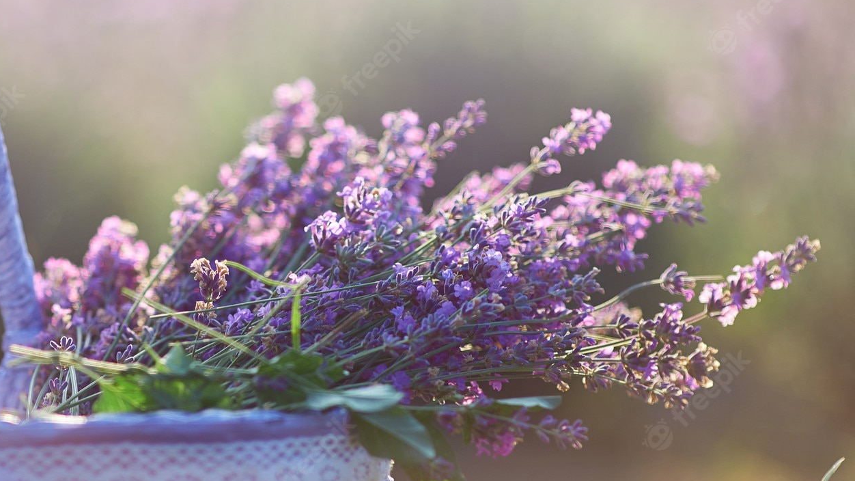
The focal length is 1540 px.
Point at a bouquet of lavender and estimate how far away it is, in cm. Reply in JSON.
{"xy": [389, 293], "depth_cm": 71.8}
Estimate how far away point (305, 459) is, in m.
0.615
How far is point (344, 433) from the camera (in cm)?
62.6
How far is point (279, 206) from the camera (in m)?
0.868
